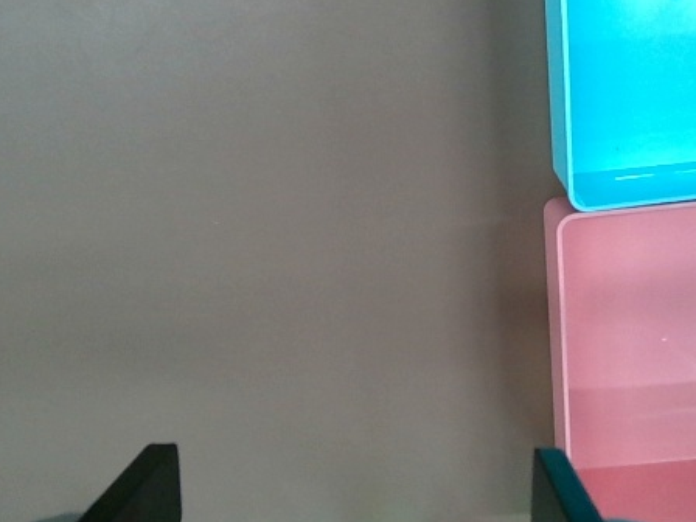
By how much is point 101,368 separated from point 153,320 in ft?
0.264

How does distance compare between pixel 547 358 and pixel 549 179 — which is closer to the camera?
pixel 549 179

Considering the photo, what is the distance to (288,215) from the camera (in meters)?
0.571

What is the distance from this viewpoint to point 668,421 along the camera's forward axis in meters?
0.601

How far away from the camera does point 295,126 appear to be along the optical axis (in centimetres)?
54.5

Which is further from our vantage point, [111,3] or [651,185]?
[111,3]

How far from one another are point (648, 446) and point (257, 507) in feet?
1.400

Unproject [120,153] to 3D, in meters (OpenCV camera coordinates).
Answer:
(-0.208, -0.100, 0.569)

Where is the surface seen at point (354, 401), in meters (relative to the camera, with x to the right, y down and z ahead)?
(0.009, 0.144, 0.625)

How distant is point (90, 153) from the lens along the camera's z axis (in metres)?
0.572

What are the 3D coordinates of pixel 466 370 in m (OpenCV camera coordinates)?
(0.121, 0.110, 0.602)

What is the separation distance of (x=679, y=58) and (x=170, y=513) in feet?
1.762

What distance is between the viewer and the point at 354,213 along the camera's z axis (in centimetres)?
56.4

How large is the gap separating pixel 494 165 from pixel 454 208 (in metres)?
0.054

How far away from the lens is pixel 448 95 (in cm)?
52.3

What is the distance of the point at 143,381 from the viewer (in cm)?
64.1

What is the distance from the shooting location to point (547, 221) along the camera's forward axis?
0.529 meters

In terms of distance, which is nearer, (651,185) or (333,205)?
(651,185)

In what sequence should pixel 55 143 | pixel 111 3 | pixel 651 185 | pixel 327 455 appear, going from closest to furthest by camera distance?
pixel 651 185 → pixel 111 3 → pixel 55 143 → pixel 327 455

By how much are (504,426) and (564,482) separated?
0.520m

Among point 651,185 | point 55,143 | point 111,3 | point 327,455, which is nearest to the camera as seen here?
point 651,185

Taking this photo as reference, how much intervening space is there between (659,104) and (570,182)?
143 millimetres

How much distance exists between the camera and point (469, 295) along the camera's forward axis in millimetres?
578
